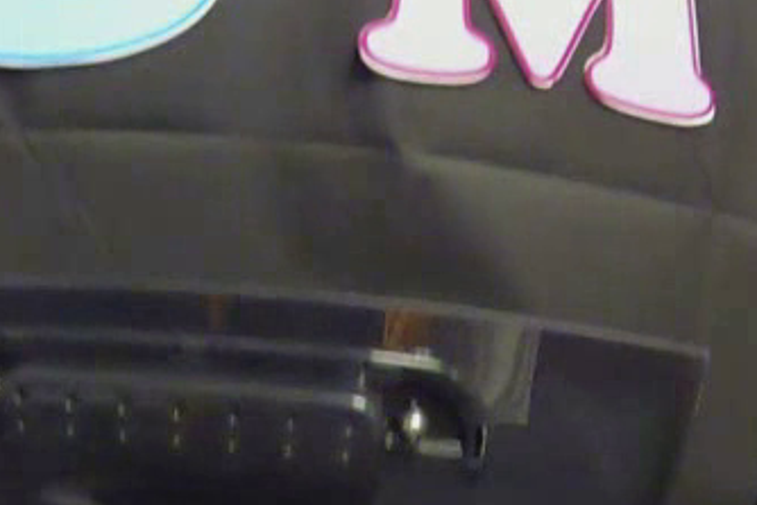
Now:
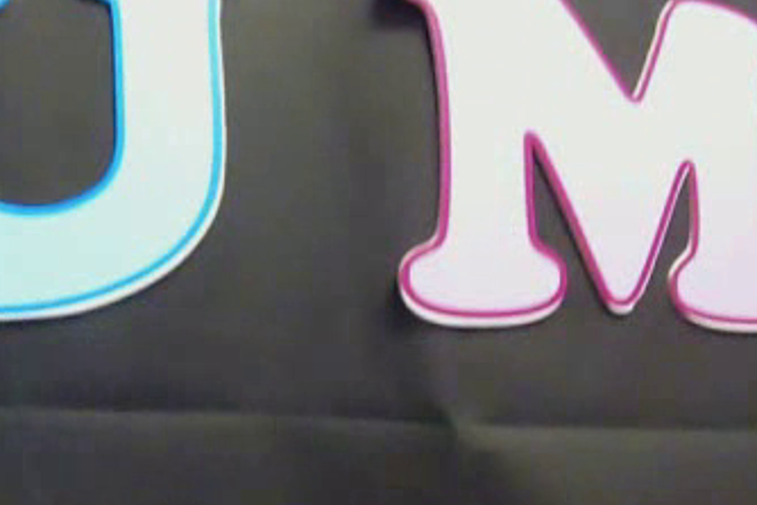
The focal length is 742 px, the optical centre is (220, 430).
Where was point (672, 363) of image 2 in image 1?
[587, 133]
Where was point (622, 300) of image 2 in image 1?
[542, 78]
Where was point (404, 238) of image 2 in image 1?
[364, 17]
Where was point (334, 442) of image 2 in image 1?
[303, 167]
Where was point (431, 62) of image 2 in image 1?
out of view
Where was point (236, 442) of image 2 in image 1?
[226, 163]
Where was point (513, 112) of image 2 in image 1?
out of view
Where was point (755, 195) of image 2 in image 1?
[669, 23]
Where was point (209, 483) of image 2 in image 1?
[204, 195]
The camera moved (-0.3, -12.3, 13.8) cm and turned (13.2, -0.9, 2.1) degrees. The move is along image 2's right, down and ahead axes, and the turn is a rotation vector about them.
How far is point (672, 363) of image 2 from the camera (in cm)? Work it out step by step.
In image 1: (587, 133)
Lens distortion: too large to triangulate
Depth by eye ~ 46.1 cm
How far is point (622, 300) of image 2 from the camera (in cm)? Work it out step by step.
In image 1: (542, 78)
Lens distortion: too large to triangulate
Depth by eye ~ 45.4 cm
